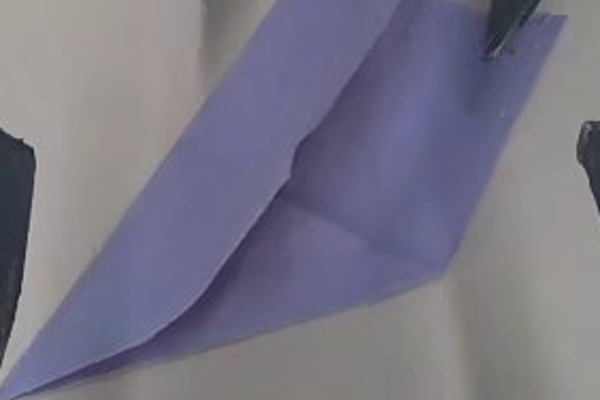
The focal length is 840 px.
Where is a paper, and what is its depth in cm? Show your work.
Pixel: (320, 188)
Edges: (187, 129), (408, 288)
Size in pixels = √((408 − 187)² + (288 − 129)²) = 272 px
Real size ≈ 6.8 cm
Depth = focal length × real size ÷ size in pixels = 840 × 6.8 ÷ 272 = 21.0 cm
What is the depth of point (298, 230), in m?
0.197
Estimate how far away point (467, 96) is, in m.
0.206
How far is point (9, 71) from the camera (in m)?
0.245
